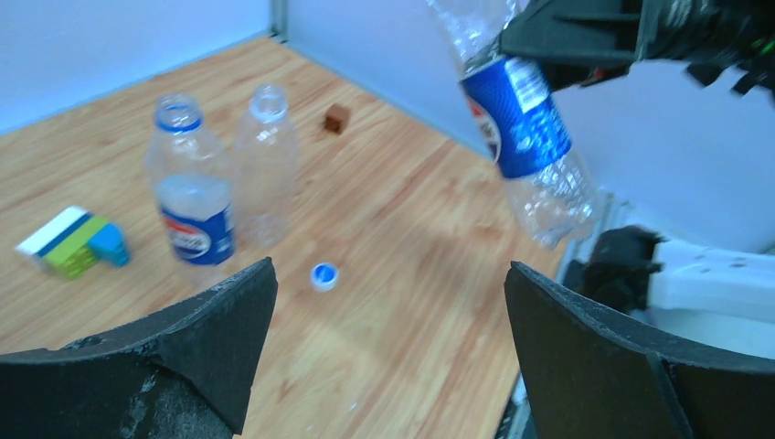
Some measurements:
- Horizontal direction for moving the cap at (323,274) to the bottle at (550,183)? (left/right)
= right
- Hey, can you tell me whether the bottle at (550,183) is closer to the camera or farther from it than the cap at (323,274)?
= closer
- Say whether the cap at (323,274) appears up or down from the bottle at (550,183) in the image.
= down
